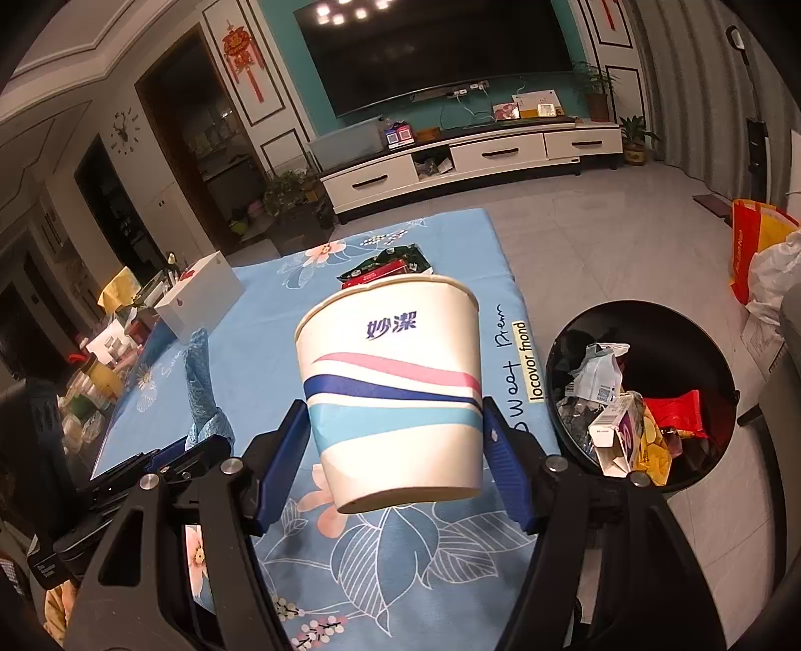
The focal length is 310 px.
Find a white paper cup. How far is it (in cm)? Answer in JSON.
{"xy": [388, 353], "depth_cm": 10.8}
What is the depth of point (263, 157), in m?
1.961
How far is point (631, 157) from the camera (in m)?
1.475
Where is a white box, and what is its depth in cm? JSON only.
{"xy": [201, 299], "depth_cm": 55.2}
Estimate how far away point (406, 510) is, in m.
0.221
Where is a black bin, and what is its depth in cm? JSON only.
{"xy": [660, 340], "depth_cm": 26.8}
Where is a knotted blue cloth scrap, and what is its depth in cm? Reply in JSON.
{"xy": [210, 419], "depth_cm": 16.8}
